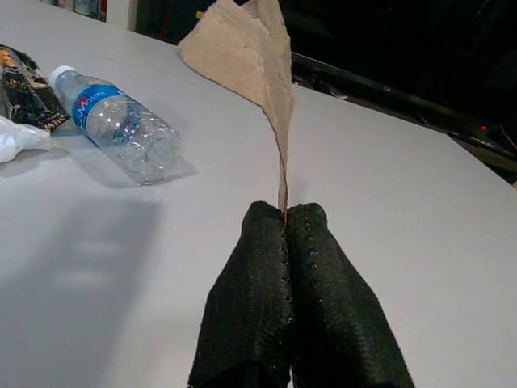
quick check: the brown paper at column 237, row 46 or the bottle at column 135, row 137 closer to cam?
[1] the brown paper [2] the bottle
=> [1]
Estimate how far the brown paper at column 237, row 46 lies from the bottle at column 135, row 137 in the physical scene.
[1] 330 mm [2] 174 mm
=> [2]
Tell me how wide the bottle at column 135, row 137 is.
[1] 50 mm [2] 24 mm
=> [1]
